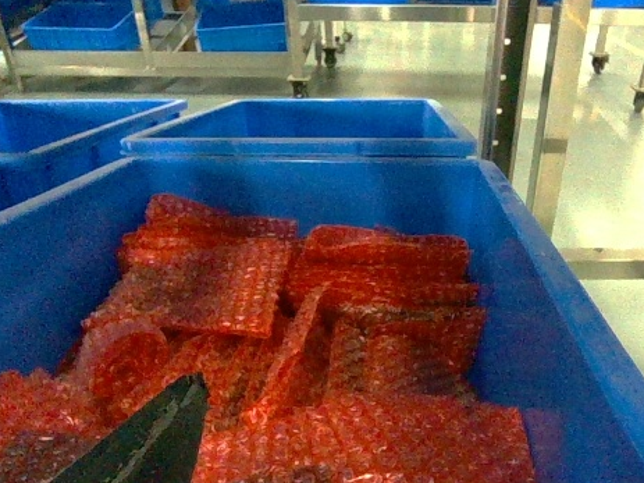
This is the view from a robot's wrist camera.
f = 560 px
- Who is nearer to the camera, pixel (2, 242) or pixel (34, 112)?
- Pixel (2, 242).
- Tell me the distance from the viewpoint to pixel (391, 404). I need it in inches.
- ~11.0 inches.
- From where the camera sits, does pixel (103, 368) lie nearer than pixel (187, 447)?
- No.
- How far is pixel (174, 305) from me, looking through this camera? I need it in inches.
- ~16.2 inches.
